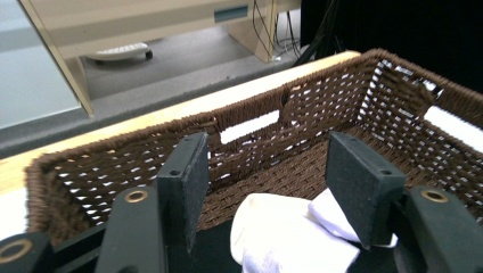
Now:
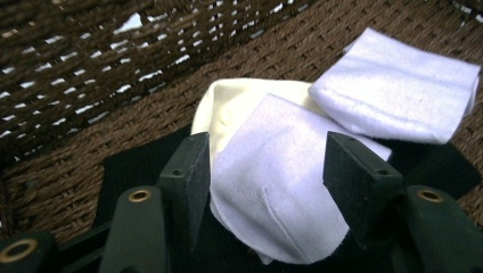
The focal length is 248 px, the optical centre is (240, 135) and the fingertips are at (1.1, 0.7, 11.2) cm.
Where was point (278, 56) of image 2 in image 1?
[289, 179]
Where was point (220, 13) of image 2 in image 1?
[254, 151]
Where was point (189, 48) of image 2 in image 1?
[232, 170]
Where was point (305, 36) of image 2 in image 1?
[307, 167]
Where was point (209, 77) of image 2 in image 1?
[242, 190]
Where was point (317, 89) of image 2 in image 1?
[313, 206]
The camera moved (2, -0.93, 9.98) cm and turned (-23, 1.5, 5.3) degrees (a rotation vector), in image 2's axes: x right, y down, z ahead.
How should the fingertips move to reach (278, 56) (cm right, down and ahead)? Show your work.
In image 1: (289, 179)
Lens distortion: small
With the camera's turn undone = (289, 179) rotated by (23, -1.5, -5.3) degrees = (282, 74)
Disparity in y = 74 − 56 = 18 px
Pixels from centre = 74 − 135 = -61 px
Depth = (focal length × move down − pixels from centre × move ahead) / disparity = (248 × (-0.93) − (-61) × 9.98) / 18 = (-230.64 − (-608.78)) / 18 = 378.14 / 18 = 21.0 cm
Right of the camera = (x − centre x) × depth / focal length = (278 − 240) × 21.0 / 248 = 3.2 cm
Down from the camera = (y − centre y) × depth / focal length = (56 − 135) × 21.0 / 248 = -6.7 cm
Offset = (right, down, depth) − fingertips = (3.2, -6.7, 21.0) − (1.1, 0.7, 11.2) = (2.1, -7.4, 9.8) cm
If I closed now, would that point be between the fingertips? no
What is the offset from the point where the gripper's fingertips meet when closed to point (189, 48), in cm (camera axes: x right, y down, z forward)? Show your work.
In image 1: (232, 170)
Lens distortion: small
With the camera's turn undone = (232, 170) rotated by (23, -1.5, -5.3) degrees = (224, 70)
Disparity in x = 224 − 189 = 35 px
Pixels from centre = 224 − 240 = -16 px
Depth = (focal length × move right − pixels from centre × move ahead) / disparity = (248 × 2 − (-16) × 9.98) / 35 = (496 − (-159.68)) / 35 = 655.68 / 35 = 18.7 cm
Right of the camera ≈ -3.9 cm
Down from the camera ≈ -6.7 cm
Offset = (right, down, depth) − fingertips = (-3.9, -6.7, 18.7) − (1.1, 0.7, 11.2) = (-5.0, -7.4, 7.5) cm
If I closed now, would that point be between the fingertips? no
